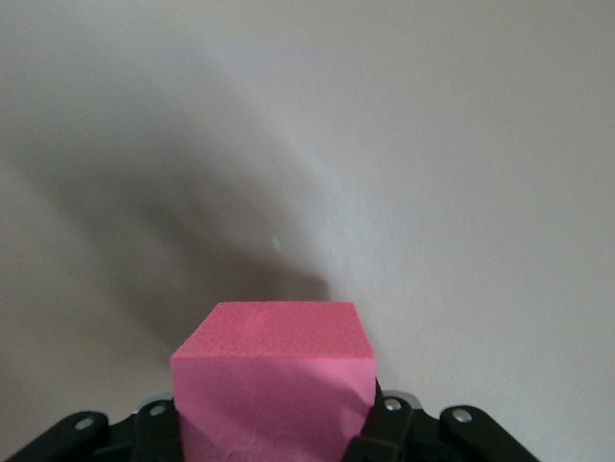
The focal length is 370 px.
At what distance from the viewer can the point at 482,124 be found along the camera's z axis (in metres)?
0.193

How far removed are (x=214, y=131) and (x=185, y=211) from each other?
0.134 feet

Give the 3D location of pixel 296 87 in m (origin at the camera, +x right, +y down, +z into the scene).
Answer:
(-0.007, -0.071, 0.180)

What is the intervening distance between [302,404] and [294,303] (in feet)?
0.168

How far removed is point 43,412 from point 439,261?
0.214m

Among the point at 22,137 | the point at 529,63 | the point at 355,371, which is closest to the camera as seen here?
the point at 355,371

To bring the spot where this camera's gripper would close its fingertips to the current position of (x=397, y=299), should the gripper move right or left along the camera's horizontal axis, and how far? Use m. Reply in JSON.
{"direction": "right", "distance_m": 0.057}

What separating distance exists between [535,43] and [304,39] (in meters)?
0.121

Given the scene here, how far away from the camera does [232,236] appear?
0.604 feet

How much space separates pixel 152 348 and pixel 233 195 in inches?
3.42

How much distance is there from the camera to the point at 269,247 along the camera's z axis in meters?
0.187

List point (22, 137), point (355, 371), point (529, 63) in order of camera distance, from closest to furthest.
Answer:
1. point (355, 371)
2. point (22, 137)
3. point (529, 63)

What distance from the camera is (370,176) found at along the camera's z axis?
189 millimetres

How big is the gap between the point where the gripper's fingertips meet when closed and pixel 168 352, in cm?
6.4

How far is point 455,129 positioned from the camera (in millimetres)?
191

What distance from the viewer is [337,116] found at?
184 mm

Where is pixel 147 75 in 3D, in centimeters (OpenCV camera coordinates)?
(-7.6, -7.3, 17.2)

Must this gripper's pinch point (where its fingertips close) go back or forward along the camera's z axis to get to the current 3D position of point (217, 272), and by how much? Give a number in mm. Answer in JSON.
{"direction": "forward", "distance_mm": 21}

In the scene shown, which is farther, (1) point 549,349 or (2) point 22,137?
(1) point 549,349

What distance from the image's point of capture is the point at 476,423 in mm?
102

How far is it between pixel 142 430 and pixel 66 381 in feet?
0.364

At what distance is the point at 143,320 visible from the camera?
0.183 meters

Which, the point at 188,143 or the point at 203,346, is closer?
the point at 203,346

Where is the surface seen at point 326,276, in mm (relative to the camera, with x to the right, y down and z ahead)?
(8, 23, 192)

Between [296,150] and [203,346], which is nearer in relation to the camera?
[203,346]

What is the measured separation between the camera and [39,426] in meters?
0.183

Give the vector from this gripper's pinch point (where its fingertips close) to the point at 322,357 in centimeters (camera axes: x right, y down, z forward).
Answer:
(1.4, -2.3, -5.5)
